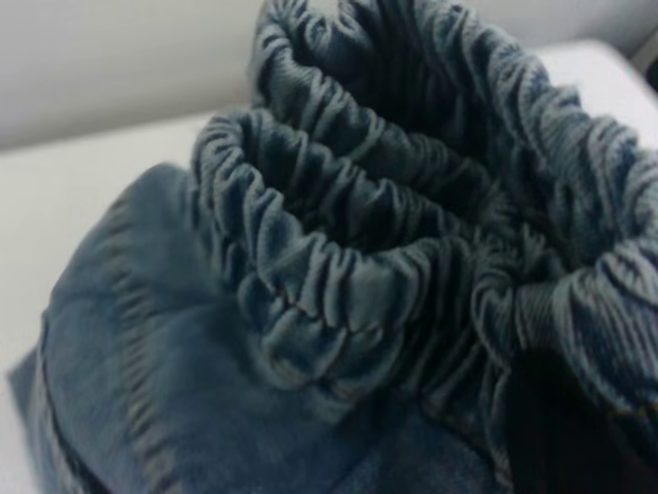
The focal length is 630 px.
farther from camera (the point at [29, 48] vs the point at [581, 477]): the point at [29, 48]
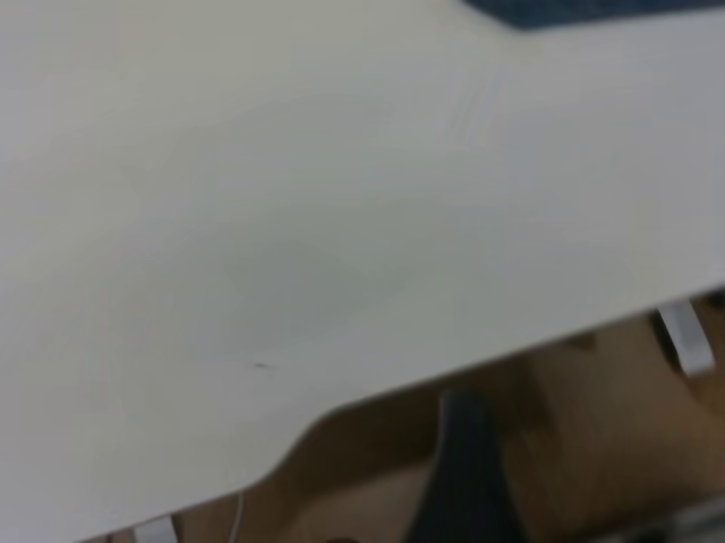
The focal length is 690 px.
farther from camera (the point at [469, 184] vs the point at [182, 430]): the point at [469, 184]
